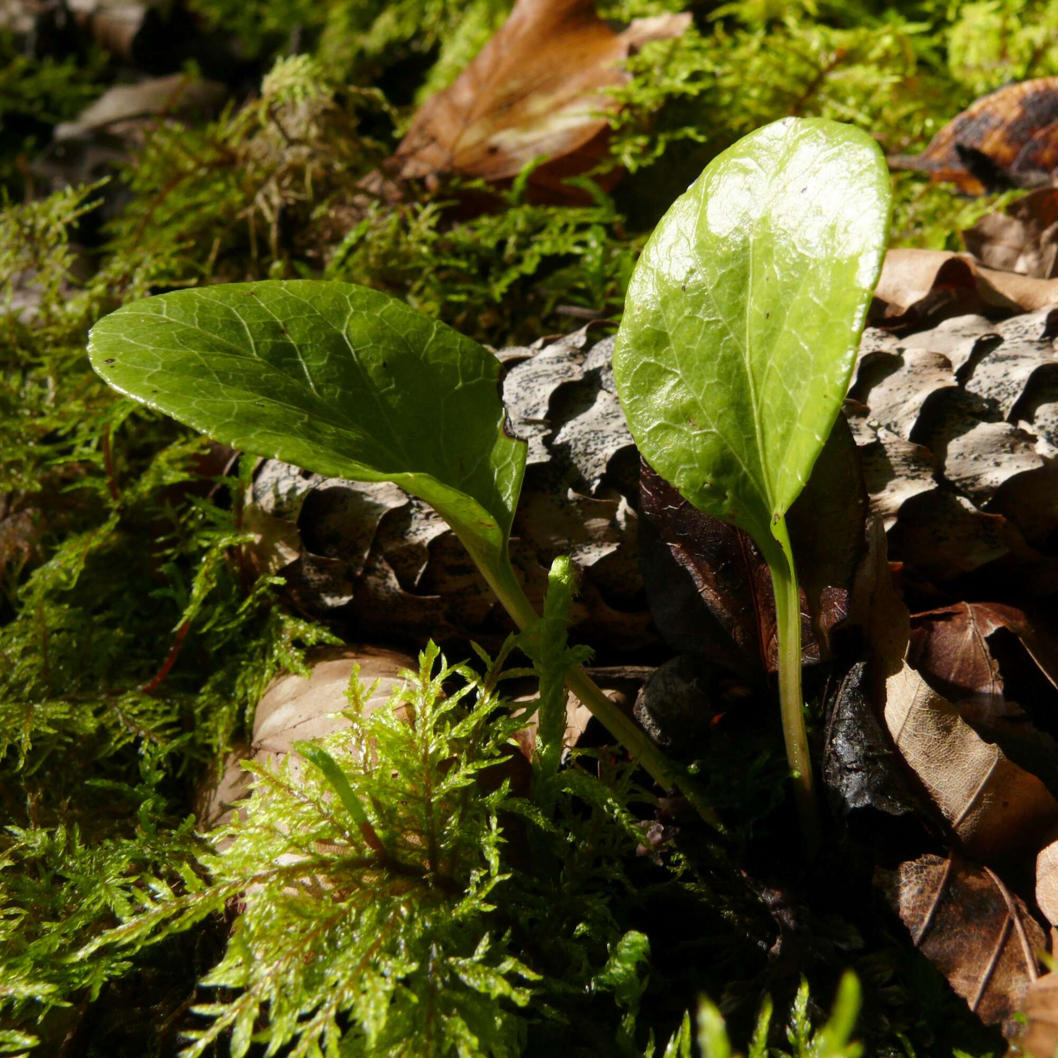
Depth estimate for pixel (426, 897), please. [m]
Its depth is about 0.107 meters.
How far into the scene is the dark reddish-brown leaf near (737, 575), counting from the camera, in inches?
About 4.7 inches from the camera.
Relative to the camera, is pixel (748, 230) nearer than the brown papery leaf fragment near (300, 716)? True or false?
True.
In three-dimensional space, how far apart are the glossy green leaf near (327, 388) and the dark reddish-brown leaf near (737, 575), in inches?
Straight line: 1.6 inches.
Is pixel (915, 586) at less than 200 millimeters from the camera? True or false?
True.
